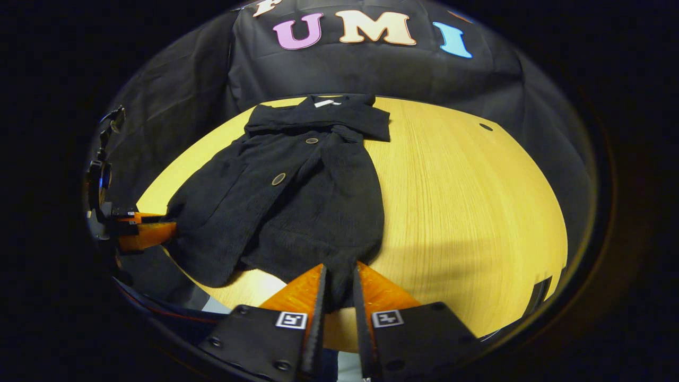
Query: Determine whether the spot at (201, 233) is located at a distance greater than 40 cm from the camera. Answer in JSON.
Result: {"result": false}
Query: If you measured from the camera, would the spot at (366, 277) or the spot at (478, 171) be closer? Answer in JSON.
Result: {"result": "spot at (366, 277)"}
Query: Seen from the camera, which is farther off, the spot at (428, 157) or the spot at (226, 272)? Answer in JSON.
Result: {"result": "spot at (428, 157)"}
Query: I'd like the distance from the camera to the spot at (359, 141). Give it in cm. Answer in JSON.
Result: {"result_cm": 25.2}
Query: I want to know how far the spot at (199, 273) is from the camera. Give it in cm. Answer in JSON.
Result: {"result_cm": 13.1}
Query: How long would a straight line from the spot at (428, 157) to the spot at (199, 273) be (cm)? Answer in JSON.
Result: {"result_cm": 35.3}
